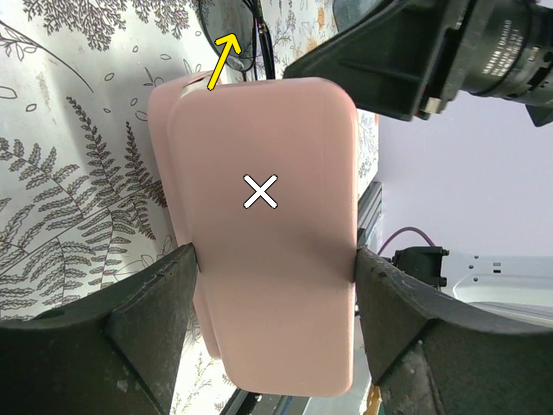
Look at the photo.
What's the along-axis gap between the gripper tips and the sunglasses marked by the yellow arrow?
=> Approx. 6 inches
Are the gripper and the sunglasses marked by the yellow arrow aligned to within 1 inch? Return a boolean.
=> False
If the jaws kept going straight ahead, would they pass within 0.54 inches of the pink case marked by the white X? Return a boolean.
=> False
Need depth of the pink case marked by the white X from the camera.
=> Approx. 5 inches
